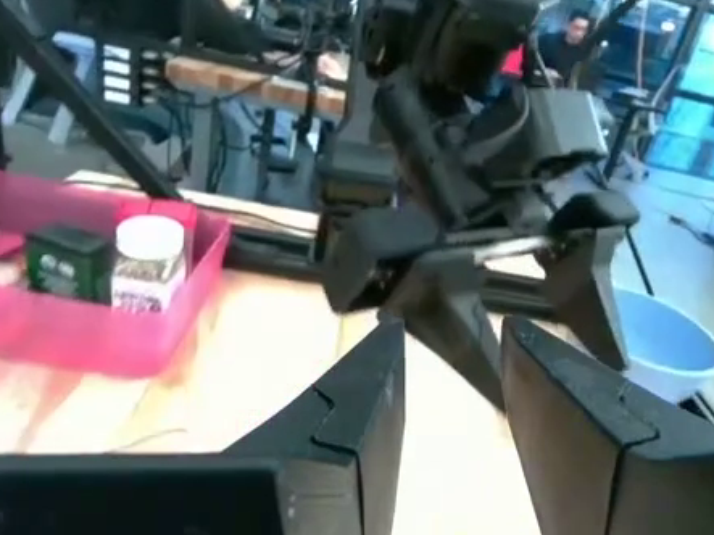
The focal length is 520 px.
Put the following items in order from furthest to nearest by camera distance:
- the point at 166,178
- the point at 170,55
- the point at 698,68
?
the point at 698,68 → the point at 170,55 → the point at 166,178

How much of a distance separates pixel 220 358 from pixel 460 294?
28.4cm

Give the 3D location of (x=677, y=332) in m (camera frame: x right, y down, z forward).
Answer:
(0.331, 0.068, 0.510)

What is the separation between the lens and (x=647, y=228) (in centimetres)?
372.8

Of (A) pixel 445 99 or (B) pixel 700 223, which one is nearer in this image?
(A) pixel 445 99

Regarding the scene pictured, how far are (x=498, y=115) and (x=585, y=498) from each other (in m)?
0.21

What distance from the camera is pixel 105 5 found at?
1.68 meters

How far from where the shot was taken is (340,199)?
20.92 inches

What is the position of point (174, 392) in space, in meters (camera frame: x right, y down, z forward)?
(-0.137, 0.095, 0.417)

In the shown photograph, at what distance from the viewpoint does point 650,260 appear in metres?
3.14

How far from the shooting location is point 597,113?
234 millimetres

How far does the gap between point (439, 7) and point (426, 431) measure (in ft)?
1.01

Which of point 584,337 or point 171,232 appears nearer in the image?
point 584,337

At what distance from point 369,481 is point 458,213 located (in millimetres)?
205

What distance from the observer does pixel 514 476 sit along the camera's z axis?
391 millimetres

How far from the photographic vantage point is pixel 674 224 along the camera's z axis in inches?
152.82

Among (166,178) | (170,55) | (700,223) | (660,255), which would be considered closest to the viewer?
(166,178)

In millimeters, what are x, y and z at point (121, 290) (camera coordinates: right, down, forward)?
(-172, 17, 408)

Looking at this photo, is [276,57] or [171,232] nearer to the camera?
[171,232]

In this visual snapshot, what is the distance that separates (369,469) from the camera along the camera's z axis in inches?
2.56

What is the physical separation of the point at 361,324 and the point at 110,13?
1615 millimetres

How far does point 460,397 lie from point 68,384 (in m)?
0.31

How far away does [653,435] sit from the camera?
0.195 ft
